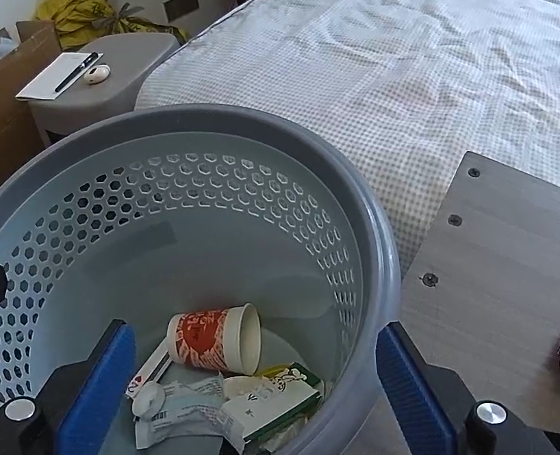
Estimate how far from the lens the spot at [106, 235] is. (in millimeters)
324 millimeters
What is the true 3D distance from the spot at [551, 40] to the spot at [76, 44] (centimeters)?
119.4 centimeters
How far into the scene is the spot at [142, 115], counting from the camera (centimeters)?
27.4 centimeters
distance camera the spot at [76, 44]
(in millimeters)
1055 millimeters
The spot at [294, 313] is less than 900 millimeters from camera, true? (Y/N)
Y
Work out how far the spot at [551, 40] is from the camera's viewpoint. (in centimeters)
51.8 centimeters
